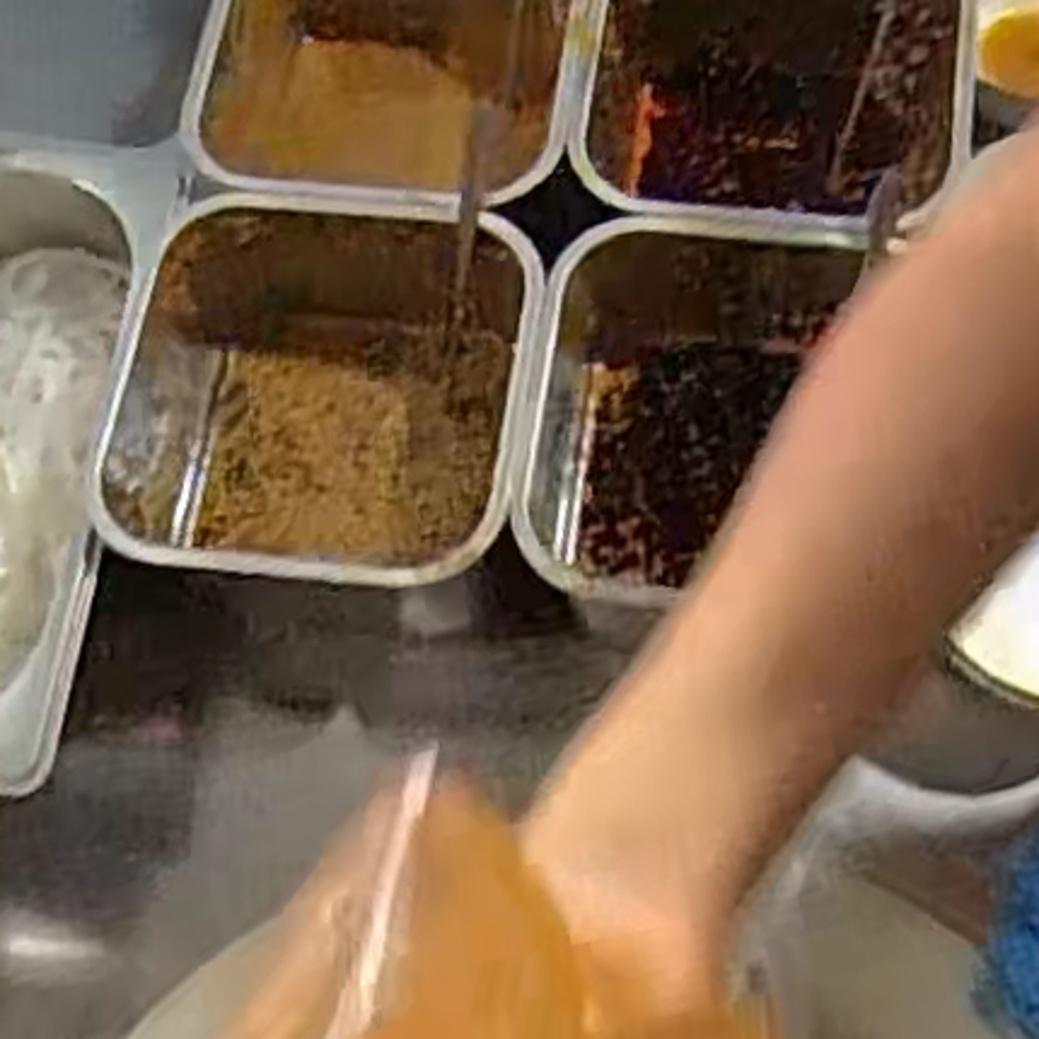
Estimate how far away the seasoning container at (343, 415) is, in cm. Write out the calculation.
Opposite edges: (107, 401), (523, 401)
Physical size ~ 16.7 cm
Size in the image = 523 - 107 = 416 px
Focal length ~ 1570 px
Distance = focal length * physical size / size in the image = 1570 * 16.7 / 416 = 63.0 cm
